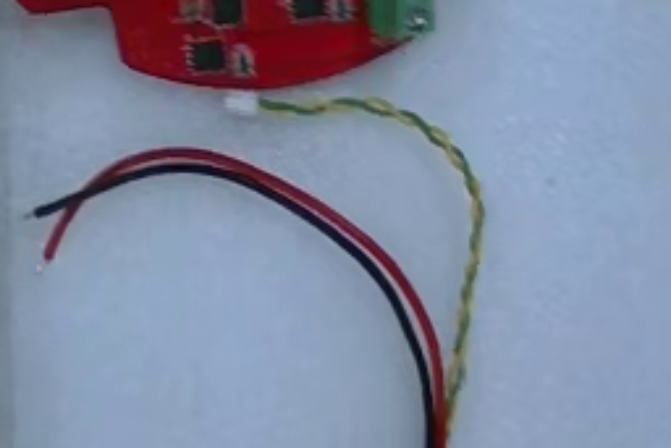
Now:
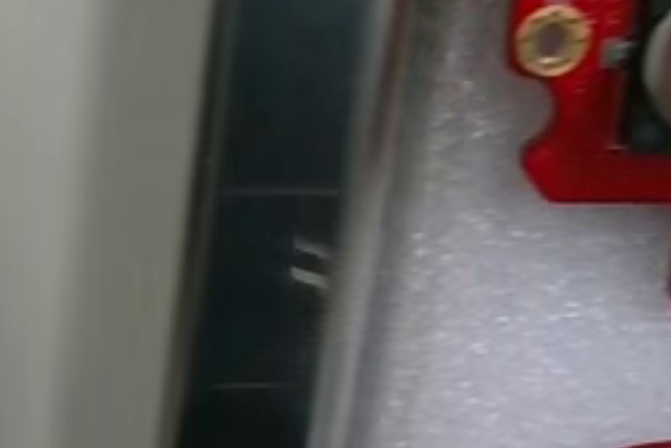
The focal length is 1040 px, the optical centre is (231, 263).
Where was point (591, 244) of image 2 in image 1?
[74, 41]
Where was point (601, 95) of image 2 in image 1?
out of view
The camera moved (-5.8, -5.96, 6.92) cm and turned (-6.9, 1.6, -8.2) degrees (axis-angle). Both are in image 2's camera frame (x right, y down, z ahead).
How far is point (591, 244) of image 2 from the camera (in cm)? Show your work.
Match in image 1: (74, 41)
Lens distortion: small
With the camera's turn undone = (74, 41) rotated by (6.9, -1.6, 8.2) degrees = (82, -118)
Disparity in x = 82 - 591 = -509 px
Pixels from centre = 82 - 231 = -149 px
Depth = (focal length · move right - pixels from centre · move ahead) / disparity = (1040 · (-5.8) - (-149) · 6.92) / (-509) = (-6032 - (-1031.08)) / (-509) = -5000.92 / (-509) = 9.8 cm
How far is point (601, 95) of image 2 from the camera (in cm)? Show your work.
Match in image 1: out of view, so can't triangulate
Depth ≈ 8.9 cm
